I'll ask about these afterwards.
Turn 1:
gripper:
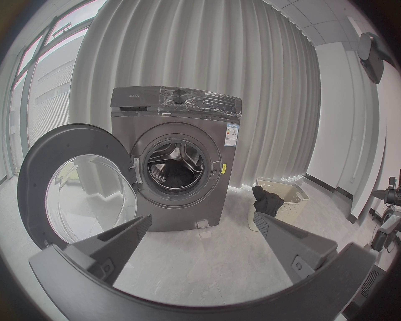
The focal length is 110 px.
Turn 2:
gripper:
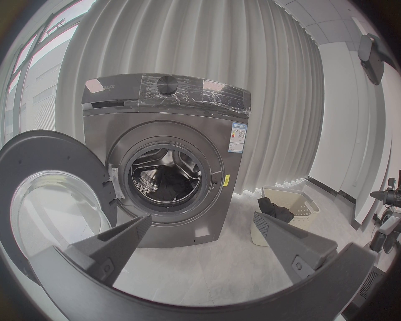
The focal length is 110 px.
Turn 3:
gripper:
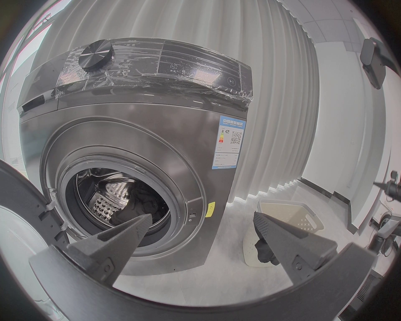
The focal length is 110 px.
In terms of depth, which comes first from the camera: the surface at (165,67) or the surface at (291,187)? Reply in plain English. The surface at (165,67).
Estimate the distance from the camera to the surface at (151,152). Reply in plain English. Looks like 18.1 centimeters.
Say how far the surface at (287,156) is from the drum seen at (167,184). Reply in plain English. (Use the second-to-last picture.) Somewhere around 150.0 centimeters.
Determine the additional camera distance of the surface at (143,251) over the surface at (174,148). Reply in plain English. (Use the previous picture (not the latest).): 11.9 centimeters behind.
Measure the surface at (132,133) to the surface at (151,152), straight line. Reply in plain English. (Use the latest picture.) Roughly 4.5 centimeters.
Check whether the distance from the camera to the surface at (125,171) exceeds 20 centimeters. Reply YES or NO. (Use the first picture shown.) YES
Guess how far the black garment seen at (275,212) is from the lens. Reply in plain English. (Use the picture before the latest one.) Depth: 43.7 centimeters.
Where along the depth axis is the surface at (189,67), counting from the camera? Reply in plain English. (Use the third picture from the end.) I'd say 71.0 centimeters.
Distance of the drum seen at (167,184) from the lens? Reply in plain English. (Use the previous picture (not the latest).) That's 62.9 centimeters.
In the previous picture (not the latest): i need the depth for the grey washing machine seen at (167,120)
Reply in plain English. Somewhere near 31.1 centimeters.
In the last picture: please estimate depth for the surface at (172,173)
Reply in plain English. Roughly 20.9 centimeters from the viewpoint.
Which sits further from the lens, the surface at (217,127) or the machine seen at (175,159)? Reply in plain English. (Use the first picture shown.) It's the machine seen at (175,159).
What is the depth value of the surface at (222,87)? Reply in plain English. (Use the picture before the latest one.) Somewhere near 31.2 centimeters.
